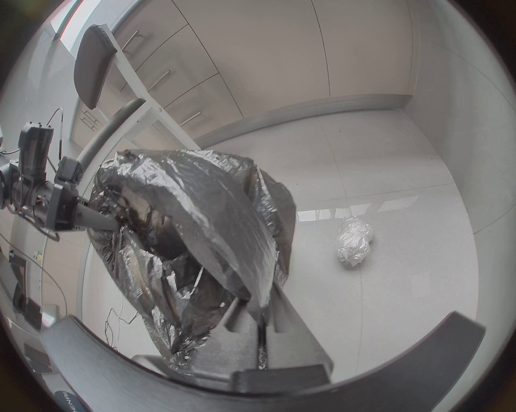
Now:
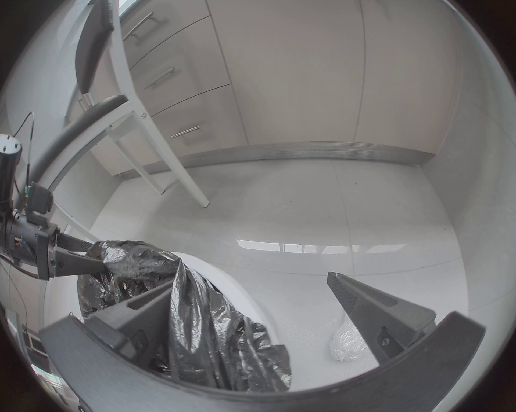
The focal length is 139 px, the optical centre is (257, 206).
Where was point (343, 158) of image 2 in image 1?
[328, 113]
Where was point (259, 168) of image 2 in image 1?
[257, 136]
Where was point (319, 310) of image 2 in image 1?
[322, 227]
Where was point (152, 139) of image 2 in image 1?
[169, 126]
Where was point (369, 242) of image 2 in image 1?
[356, 173]
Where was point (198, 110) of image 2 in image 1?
[197, 99]
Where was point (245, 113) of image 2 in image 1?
[236, 93]
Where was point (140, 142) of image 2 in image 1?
[150, 139]
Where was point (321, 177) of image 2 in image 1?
[309, 132]
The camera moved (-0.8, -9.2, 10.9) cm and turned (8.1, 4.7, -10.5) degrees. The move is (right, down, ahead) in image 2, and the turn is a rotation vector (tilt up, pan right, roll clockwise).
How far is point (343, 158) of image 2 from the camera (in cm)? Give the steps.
In image 1: (328, 113)
Lens distortion: too large to triangulate
Estimated depth ~ 51.2 cm
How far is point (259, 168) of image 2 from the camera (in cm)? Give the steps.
In image 1: (257, 136)
Lens distortion: small
Without the rotation = (257, 136) rotated by (-8.1, -4.7, 10.5) degrees = (256, 159)
Shift in y = 159 - 168 = -9 px, too small to triangulate
Estimated depth ~ 58.0 cm
